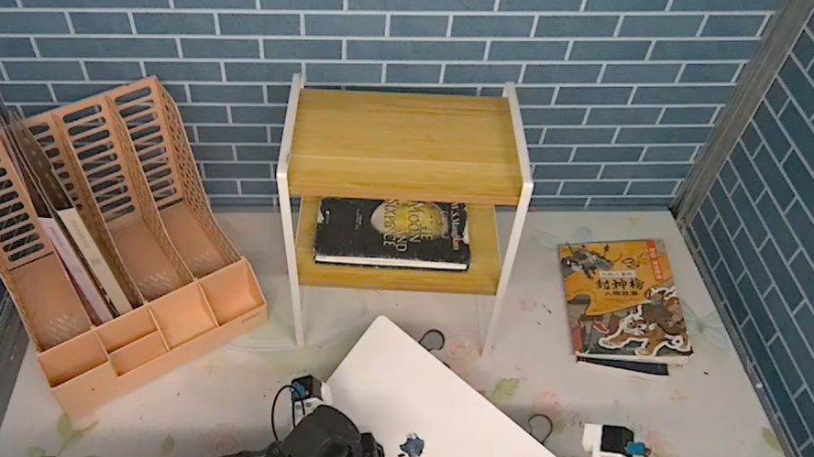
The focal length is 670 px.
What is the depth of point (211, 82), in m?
1.06
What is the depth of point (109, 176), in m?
1.10
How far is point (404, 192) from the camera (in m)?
0.80
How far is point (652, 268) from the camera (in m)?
1.11
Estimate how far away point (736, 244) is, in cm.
112.5
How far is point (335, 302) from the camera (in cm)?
109.9
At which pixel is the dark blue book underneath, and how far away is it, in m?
(629, 364), 1.024 m
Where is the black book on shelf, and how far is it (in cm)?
(349, 232), 96.1 cm
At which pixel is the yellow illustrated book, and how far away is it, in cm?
(622, 299), 108.5 cm
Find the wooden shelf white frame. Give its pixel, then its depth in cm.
(468, 148), 84.2 cm
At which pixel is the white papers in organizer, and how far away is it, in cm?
(101, 292), 93.0 cm
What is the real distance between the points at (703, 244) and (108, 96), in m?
1.06
